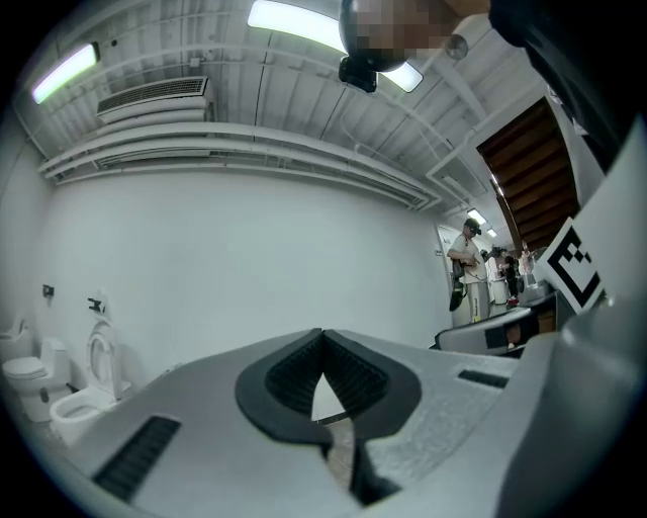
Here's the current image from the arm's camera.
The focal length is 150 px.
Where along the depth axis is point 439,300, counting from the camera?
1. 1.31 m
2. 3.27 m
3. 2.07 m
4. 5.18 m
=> 3.
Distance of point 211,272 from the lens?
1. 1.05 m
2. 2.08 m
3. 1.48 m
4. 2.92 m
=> 1.
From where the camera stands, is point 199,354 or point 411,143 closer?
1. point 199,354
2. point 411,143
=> 1.
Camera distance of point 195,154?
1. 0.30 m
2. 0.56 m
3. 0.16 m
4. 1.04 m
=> 4.
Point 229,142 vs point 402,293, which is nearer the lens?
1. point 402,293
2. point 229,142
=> 2.
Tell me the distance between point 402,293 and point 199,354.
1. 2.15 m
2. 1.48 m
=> 1.
